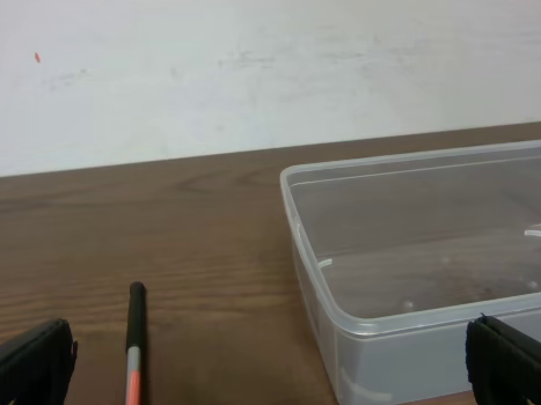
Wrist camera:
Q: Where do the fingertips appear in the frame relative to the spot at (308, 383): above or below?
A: above
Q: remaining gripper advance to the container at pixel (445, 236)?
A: 27.8 centimetres
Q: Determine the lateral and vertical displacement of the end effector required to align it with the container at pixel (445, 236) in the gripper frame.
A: 17.6 centimetres to the right, then 13.8 centimetres down
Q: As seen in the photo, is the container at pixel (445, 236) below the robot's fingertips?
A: no
